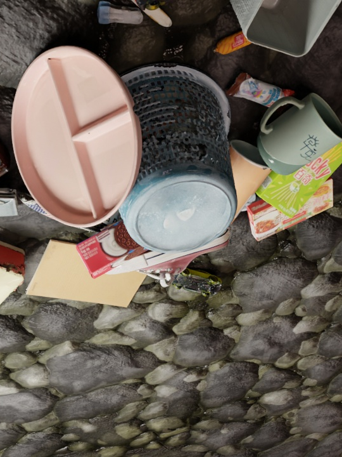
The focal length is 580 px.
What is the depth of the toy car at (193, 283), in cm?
114.9
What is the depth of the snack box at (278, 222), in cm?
101.9
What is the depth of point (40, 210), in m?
0.90
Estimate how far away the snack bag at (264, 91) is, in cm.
84.6
